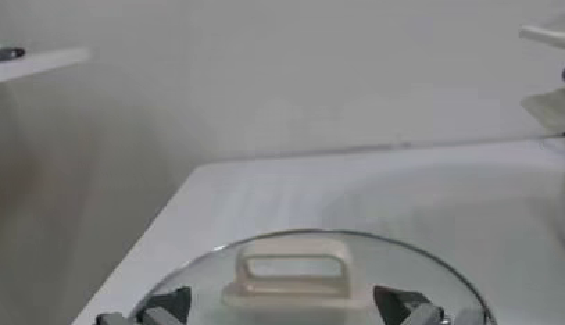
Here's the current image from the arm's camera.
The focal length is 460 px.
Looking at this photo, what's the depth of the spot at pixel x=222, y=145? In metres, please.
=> 0.749
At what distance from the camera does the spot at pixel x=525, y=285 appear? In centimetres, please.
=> 37.0
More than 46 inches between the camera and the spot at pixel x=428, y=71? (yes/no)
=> no
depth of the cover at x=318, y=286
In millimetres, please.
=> 337
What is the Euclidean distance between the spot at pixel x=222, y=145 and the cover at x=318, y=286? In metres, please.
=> 0.448
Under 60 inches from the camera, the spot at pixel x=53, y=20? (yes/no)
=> yes
